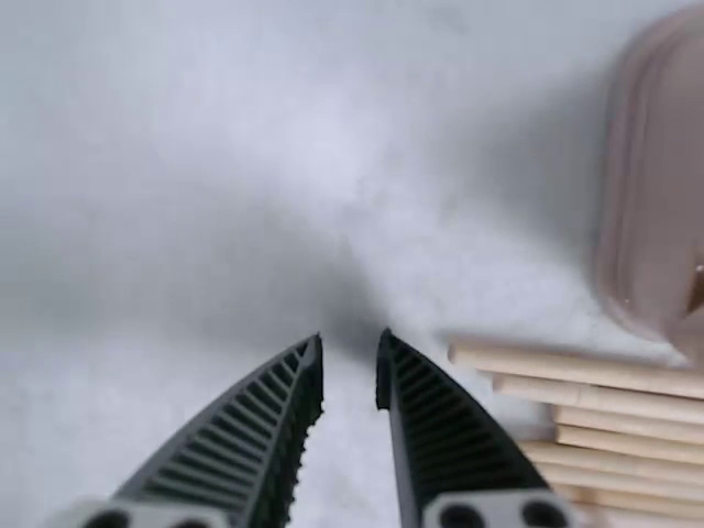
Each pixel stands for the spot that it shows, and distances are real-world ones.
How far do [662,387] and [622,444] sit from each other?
19mm

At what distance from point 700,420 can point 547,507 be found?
7.8 centimetres

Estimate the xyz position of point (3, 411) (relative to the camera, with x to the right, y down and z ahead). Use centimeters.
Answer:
(-9.8, 4.1, 14.0)

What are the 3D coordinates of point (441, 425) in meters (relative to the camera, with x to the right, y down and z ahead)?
(0.017, 0.030, 0.094)

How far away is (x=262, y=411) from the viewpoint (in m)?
0.095

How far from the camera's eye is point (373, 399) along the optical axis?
0.135m

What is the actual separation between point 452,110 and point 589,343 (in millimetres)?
69

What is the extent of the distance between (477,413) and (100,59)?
0.115 meters

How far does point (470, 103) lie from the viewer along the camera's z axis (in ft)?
0.381

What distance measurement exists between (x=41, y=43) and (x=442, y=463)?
0.416 ft

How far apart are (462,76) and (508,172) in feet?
0.081

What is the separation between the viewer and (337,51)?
114mm

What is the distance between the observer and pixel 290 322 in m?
0.130

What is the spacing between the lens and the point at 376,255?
0.125 meters

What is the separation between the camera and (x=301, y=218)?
0.124 metres

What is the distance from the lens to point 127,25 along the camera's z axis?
0.376ft

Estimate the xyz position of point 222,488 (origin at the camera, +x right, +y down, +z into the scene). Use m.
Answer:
(-0.020, 0.035, 0.077)

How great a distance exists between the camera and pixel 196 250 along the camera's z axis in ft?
0.416
